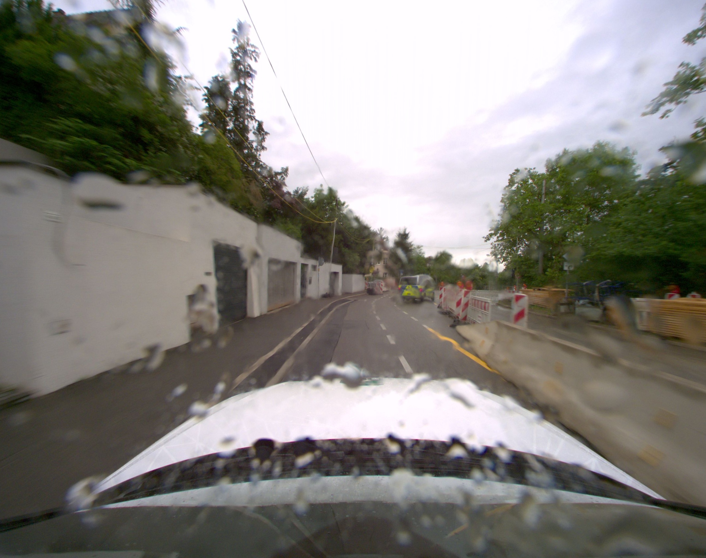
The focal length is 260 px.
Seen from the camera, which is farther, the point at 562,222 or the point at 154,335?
the point at 562,222

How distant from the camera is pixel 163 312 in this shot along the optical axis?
16.4 ft

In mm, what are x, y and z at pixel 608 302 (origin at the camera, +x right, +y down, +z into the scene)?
(10739, 1042, 11299)

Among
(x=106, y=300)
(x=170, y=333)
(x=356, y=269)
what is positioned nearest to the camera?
(x=106, y=300)

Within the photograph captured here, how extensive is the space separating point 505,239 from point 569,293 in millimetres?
15508

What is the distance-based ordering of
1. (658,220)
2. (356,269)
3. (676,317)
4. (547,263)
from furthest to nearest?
(356,269)
(547,263)
(658,220)
(676,317)

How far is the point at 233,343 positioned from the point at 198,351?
818 millimetres

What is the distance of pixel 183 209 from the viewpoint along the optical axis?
5993mm

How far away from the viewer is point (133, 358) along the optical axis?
4.29 m

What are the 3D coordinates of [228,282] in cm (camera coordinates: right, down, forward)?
(-393, 16, 803)

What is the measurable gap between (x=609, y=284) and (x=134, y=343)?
18243 millimetres

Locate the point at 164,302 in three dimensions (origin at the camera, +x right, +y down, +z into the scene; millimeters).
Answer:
(-3688, 465, 5030)

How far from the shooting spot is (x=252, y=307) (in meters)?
9.53

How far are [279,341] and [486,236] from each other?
28284 mm

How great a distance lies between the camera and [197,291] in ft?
20.0

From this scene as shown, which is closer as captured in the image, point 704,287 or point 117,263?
point 117,263

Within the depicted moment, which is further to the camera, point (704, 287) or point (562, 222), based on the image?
point (562, 222)

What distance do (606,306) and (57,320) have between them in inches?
645

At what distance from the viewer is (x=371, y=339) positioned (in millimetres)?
6958

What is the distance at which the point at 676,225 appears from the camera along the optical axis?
8.32 m

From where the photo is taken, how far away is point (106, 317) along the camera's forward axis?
3860 millimetres

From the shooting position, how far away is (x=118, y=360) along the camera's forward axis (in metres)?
3.99

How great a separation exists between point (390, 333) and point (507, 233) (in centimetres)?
2444
